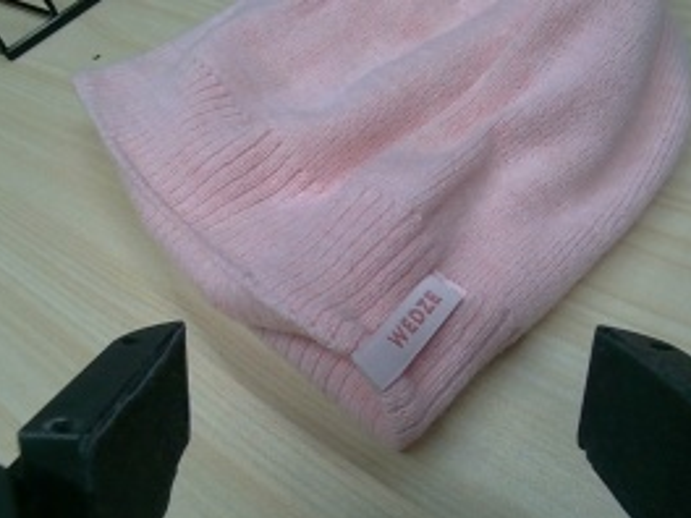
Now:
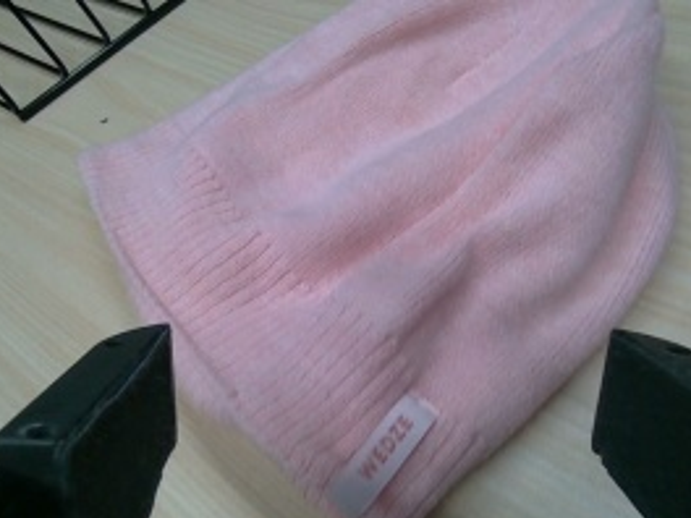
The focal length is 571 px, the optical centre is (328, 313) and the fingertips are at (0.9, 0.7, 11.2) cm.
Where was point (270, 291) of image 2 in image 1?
[281, 192]
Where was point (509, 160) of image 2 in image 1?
[526, 52]
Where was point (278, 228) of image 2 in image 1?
[289, 126]
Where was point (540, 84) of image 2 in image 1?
out of view
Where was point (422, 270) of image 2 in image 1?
[443, 154]
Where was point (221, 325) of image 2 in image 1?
[231, 222]
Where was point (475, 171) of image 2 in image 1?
[491, 65]
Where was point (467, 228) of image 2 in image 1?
[485, 120]
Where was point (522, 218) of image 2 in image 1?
[543, 104]
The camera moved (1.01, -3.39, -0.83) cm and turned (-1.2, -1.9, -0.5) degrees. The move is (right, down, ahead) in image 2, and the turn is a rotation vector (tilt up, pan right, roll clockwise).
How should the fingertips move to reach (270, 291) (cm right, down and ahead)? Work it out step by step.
Match in image 1: (281, 192)
Lens distortion: small
Without the rotation = (281, 192) rotated by (1.2, 1.9, 0.5) degrees = (301, 179)
Shift in y = 179 − 291 = -112 px
Pixels from centre = 179 − 313 = -134 px
Depth = (focal length × move down − pixels from centre × move ahead) / shift = (571 × (-3.39) − (-134) × (-0.83)) / (-112) = (-1935.69 − 111.22) / (-112) = -2046.91 / (-112) = 18.3 cm
Right of the camera = (x − centre x) × depth / focal length = (270 − 328) × 18.3 / 571 = -1.9 cm
Down from the camera = (y − centre y) × depth / focal length = (291 − 313) × 18.3 / 571 = -0.7 cm
From the fingertips = (right, down, depth) − fingertips = (-1.9, -0.7, 18.3) − (0.9, 0.7, 11.2) = (-2.8, -1.4, 7.1) cm
Between the fingers? no
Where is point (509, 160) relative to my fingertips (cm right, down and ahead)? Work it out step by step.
Match in image 1: (526, 52)
Lens distortion: small
Without the rotation = (526, 52) rotated by (1.2, 1.9, 0.5) degrees = (552, 36)
Shift in y = 36 − 160 = -124 px
Pixels from centre = 36 − 313 = -277 px
Depth = (focal length × move down − pixels from centre × move ahead) / shift = (571 × (-3.39) − (-277) × (-0.83)) / (-124) = (-1935.69 − 229.91) / (-124) = -2165.6 / (-124) = 17.5 cm
Right of the camera = (x − centre x) × depth / focal length = (509 − 328) × 17.5 / 571 = 5.5 cm
Down from the camera = (y − centre y) × depth / focal length = (160 − 313) × 17.5 / 571 = -4.7 cm
From the fingertips = (right, down, depth) − fingertips = (5.5, -4.7, 17.5) − (0.9, 0.7, 11.2) = (4.6, -5.4, 6.3) cm
Between the fingers? no
